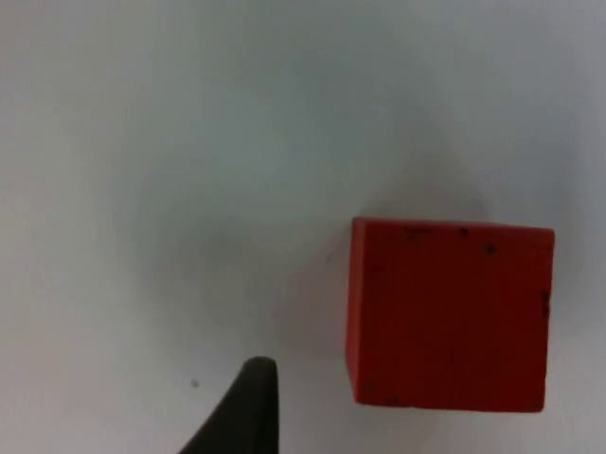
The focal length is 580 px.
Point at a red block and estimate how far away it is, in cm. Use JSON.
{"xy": [449, 317], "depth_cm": 15.3}
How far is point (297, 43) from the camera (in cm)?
20.0
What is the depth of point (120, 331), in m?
0.200
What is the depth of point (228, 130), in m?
0.200
